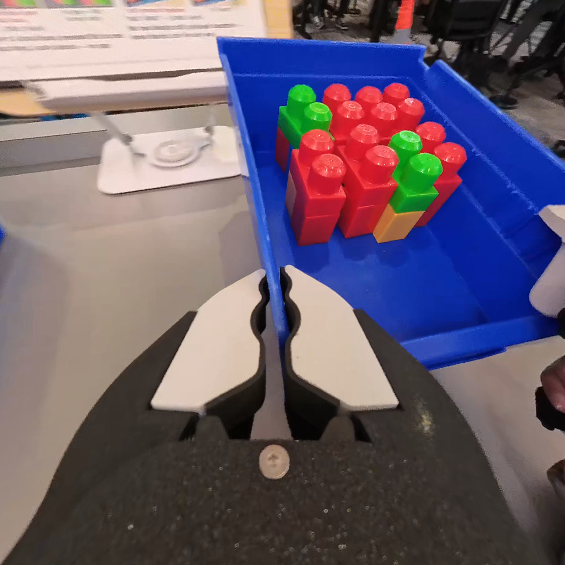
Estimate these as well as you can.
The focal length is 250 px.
**What distance separates the stand at (170,154) from the camera in cm? Digits only.**
40.9

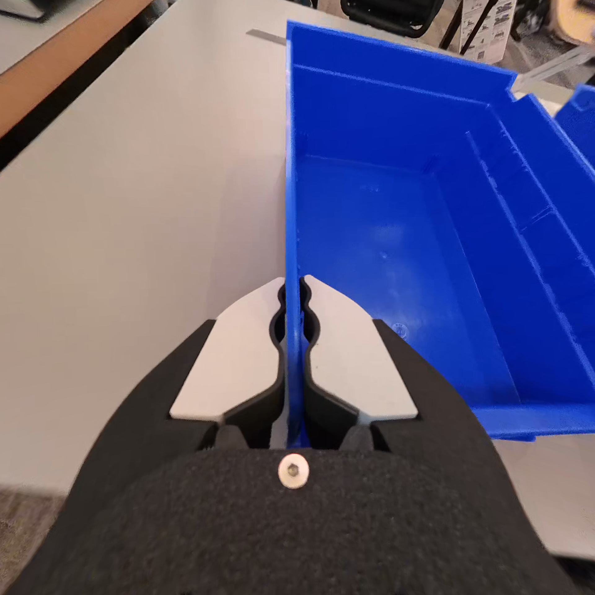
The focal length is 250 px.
**What distance separates the grey table at (144,193) from the camera in cm? Digits only.**
22.6

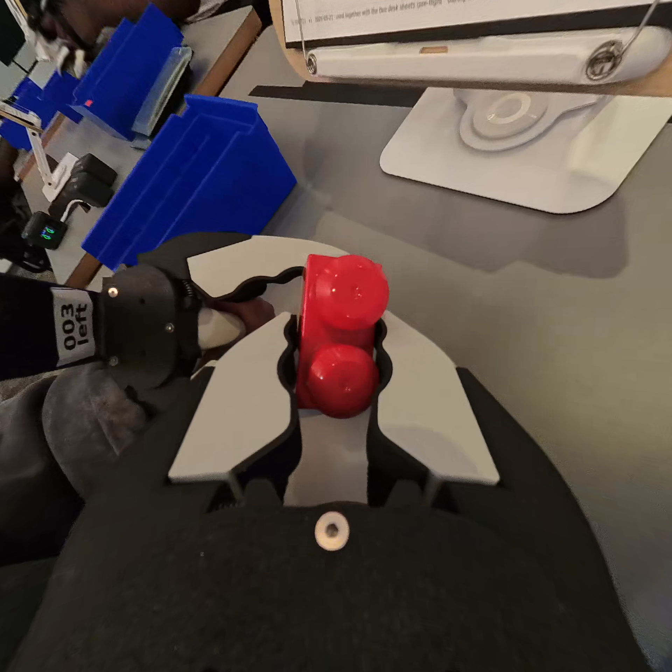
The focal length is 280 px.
**What distance separates the instruction stand at (527,152) from the camera in cm? Digits only.**
25.4

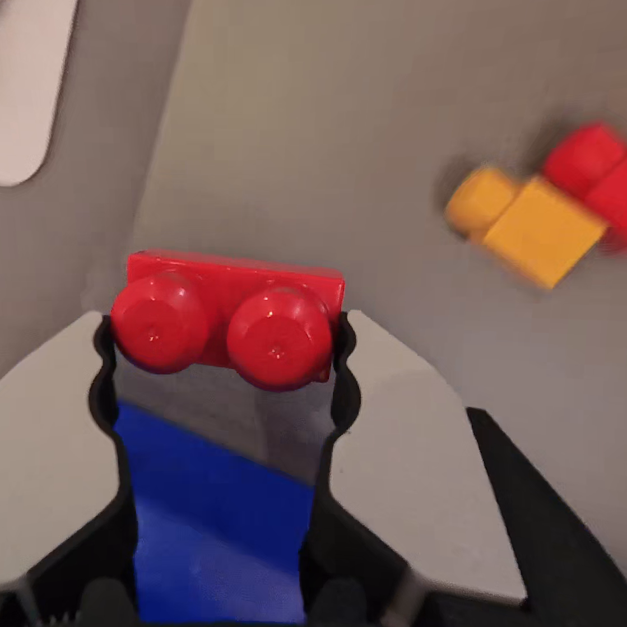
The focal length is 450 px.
**What distance separates point (126,390) from the camera in cm? Digits only.**
27.7

